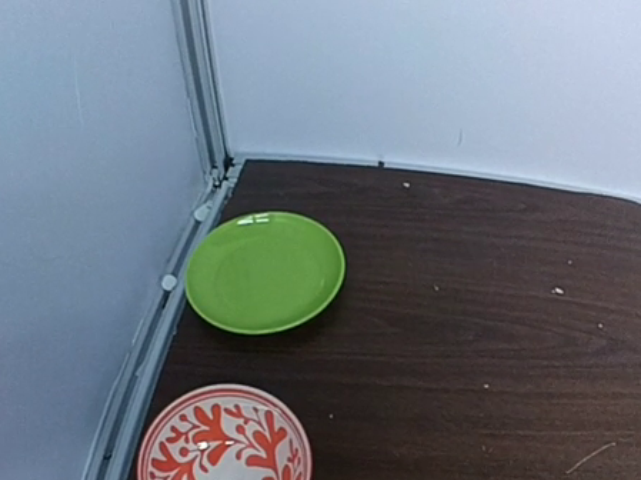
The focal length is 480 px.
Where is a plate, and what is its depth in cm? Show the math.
Position in the image: (266, 270)
Edge pixels: (186, 273), (344, 273)
Span in pixels = 344 − 186 = 158 px
Actual span ≈ 15.1 cm
Depth = focal length × actual span ÷ span in pixels = 480 × 15.1 ÷ 158 = 45.9 cm
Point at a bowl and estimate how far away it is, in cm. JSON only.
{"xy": [224, 465], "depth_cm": 32.5}
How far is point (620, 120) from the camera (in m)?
0.503
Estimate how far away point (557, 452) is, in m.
0.353
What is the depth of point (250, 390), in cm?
31.5
